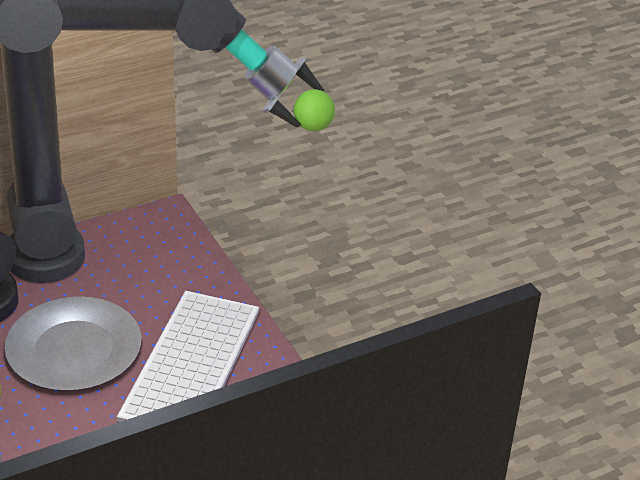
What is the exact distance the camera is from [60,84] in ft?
7.56

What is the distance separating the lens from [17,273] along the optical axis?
90.69 inches

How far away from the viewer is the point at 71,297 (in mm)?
2257

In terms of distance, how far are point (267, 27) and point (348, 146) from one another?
2.458ft

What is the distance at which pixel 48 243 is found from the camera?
2265 millimetres

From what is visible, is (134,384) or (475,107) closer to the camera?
(134,384)

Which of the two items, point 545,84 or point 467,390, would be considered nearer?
point 467,390

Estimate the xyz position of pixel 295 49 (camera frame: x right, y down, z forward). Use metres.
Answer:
(-0.084, -0.651, 4.681)

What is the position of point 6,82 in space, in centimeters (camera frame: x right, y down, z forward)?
(-48.1, -24.2, 210.1)

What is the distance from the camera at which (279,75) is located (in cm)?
225.8

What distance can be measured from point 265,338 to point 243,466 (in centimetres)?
79.7

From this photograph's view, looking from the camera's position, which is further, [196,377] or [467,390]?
[196,377]

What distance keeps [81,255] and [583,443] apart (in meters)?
1.53

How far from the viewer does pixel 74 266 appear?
2.31m

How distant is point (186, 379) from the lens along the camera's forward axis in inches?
83.67

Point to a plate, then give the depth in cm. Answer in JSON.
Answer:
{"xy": [73, 343], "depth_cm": 219.1}

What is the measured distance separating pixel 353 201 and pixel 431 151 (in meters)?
0.36

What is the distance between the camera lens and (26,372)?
212.3 cm
